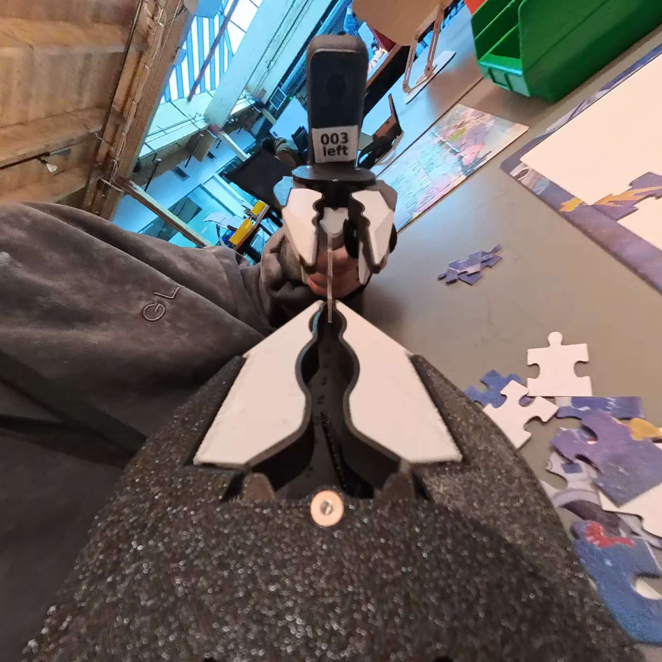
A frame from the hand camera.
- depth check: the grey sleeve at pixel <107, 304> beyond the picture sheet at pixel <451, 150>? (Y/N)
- N
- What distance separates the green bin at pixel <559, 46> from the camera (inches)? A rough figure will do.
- 11 in.
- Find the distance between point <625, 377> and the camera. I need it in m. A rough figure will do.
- I'd say 0.13 m.
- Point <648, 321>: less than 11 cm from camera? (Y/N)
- N
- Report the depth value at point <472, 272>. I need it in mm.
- 244 mm.
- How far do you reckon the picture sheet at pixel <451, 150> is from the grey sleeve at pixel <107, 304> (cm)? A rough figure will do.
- My estimate is 50 cm.
